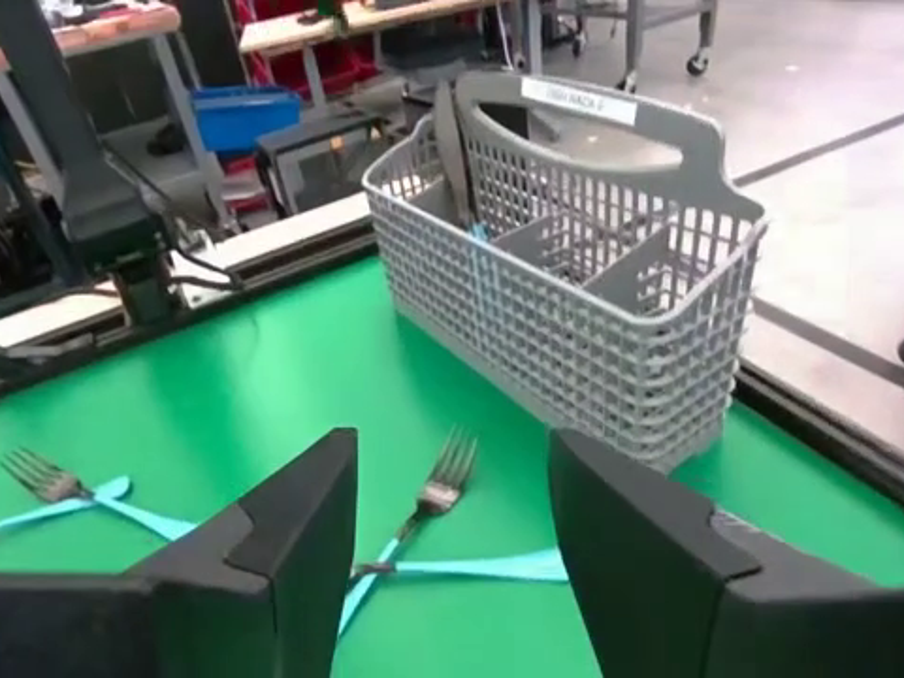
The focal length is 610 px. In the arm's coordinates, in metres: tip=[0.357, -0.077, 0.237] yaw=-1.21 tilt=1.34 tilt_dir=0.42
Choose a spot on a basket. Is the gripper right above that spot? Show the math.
Basket: at (582, 245)
Going straight down, the gripper lands: below the picture
Gap right in the picture ~ 0.095 m
Gap up in the picture ~ 0.325 m
Picture right, in the arm's axes = (cos(yaw), sin(yaw)) = (cos(-1.21), sin(-1.21)) = (0.353, -0.936)
Picture up, in the arm's axes = (-sin(yaw), cos(yaw)) = (0.936, 0.353)
Move = gap right * picture right + gap up * picture up = 0.095 * (0.353, -0.936) + 0.325 * (0.936, 0.353) = (0.338, 0.026) m
Target = tip + move = (0.357, -0.077) + (0.338, 0.026) = (0.695, -0.051) m
Length of the move = sqrt(0.338**2 + 0.026**2) = 0.339 m
Lined up (within 0.02 m)? 0.339 >= 0.02, so no
